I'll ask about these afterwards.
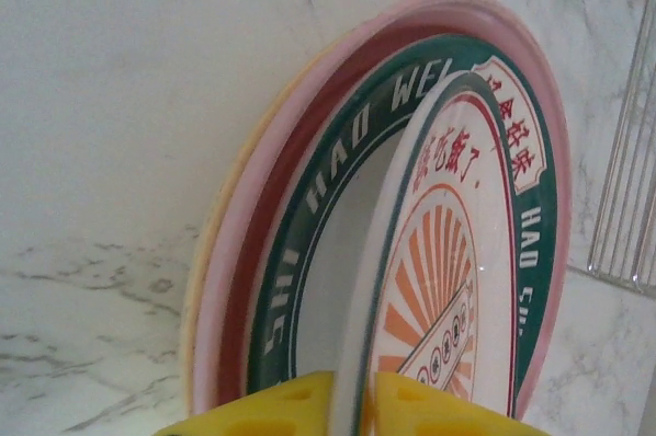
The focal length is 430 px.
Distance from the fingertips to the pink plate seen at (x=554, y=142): 15.1 cm.
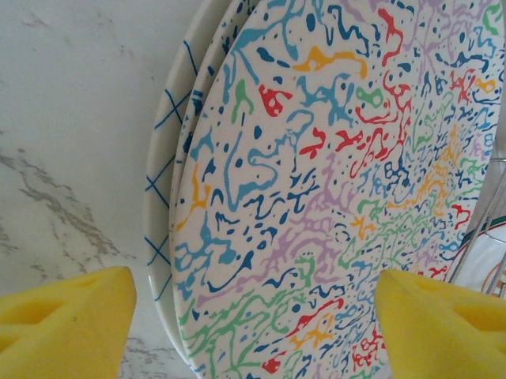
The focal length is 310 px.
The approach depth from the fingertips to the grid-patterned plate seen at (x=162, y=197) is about 1.0 cm.
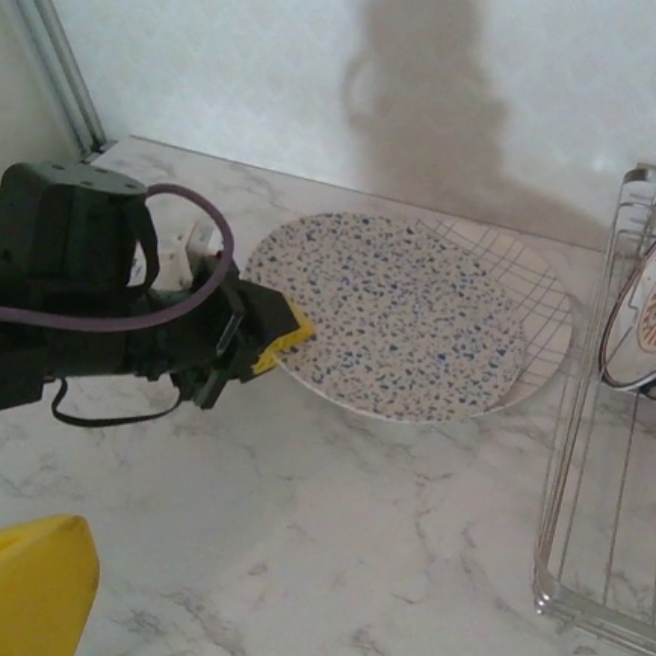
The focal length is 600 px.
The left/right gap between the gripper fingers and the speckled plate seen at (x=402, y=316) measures 1.1 cm to the right.
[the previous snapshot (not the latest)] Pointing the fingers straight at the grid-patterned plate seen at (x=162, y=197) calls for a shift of 2.8 cm to the left and 2.5 cm up.
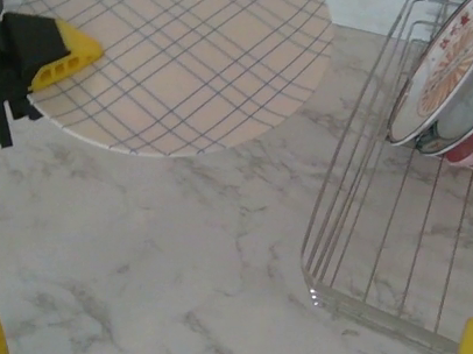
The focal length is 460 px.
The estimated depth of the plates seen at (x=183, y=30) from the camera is 36.8 cm.
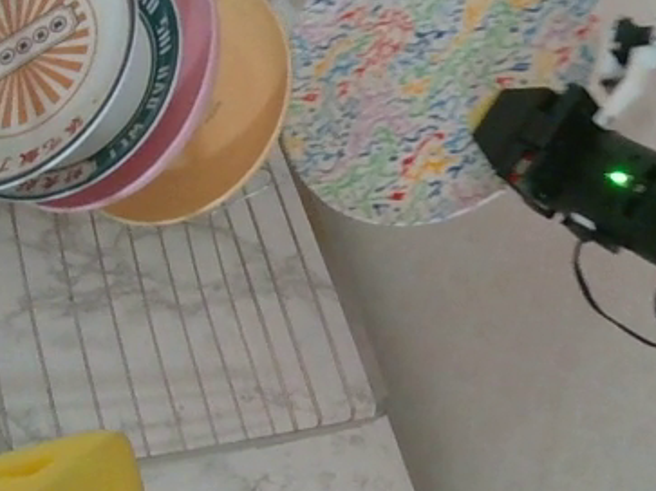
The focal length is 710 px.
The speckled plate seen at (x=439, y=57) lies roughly 41.7 cm from the fingertips.
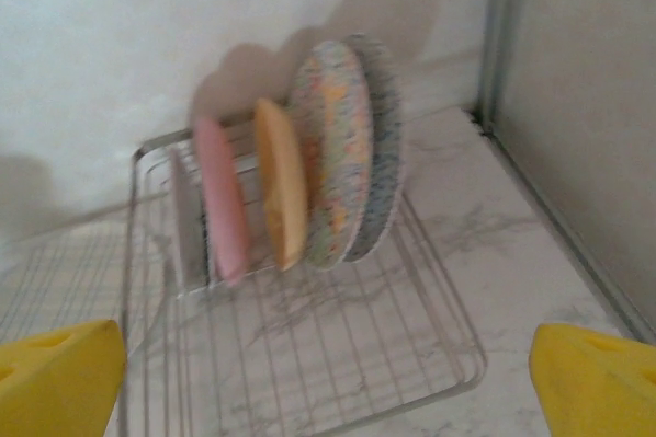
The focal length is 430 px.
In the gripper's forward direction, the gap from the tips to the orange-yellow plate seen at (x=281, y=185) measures 30.0 cm.
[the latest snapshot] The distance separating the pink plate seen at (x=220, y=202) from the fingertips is 33.0 cm.
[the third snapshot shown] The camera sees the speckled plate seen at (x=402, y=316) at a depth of 52.8 cm.
